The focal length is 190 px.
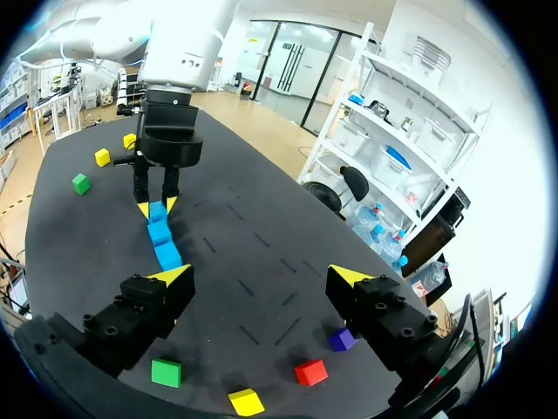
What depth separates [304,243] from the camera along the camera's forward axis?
0.344 meters

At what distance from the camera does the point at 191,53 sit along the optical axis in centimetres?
13.4

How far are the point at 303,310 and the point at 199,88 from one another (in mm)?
337

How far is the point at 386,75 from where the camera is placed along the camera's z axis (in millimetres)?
1141

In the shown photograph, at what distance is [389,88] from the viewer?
1.193 metres

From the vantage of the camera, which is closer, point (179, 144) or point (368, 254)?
point (179, 144)

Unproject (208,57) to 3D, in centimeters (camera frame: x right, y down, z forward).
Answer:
(-6.5, -16.4, 15.0)

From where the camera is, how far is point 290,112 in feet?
10.677

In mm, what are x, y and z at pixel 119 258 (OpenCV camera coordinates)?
(-223, 83, 202)

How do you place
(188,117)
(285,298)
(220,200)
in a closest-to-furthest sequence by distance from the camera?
(188,117)
(285,298)
(220,200)

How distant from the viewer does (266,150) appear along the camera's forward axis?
2.158 m

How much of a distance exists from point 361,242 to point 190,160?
40.3 cm

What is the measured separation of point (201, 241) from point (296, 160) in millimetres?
2091

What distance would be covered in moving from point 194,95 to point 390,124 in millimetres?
3417

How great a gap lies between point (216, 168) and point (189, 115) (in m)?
0.243

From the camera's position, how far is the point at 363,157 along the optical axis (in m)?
1.462

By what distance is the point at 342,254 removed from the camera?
354 mm

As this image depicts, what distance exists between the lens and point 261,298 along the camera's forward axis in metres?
0.244

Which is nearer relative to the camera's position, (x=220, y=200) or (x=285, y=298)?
(x=285, y=298)

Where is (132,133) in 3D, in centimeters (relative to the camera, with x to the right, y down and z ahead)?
(-42.1, -22.1, 43.4)

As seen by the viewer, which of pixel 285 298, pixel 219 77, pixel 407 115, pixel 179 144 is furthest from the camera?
pixel 219 77

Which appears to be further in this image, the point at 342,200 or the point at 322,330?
the point at 342,200

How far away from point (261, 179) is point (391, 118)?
1.638 metres
